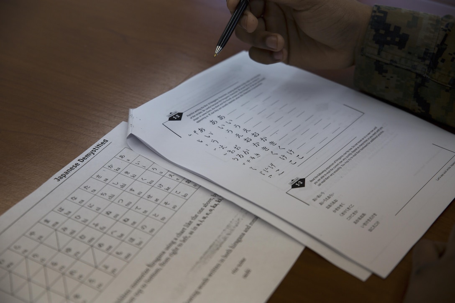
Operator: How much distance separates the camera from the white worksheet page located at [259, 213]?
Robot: 53.1 centimetres
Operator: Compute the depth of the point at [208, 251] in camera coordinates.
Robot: 50.3 centimetres
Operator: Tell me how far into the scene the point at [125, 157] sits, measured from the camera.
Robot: 58.9 centimetres
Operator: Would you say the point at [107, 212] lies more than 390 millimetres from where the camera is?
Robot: Yes
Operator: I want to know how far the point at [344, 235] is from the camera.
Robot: 51.5 centimetres
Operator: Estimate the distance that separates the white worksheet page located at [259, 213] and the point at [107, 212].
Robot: 14.2 centimetres
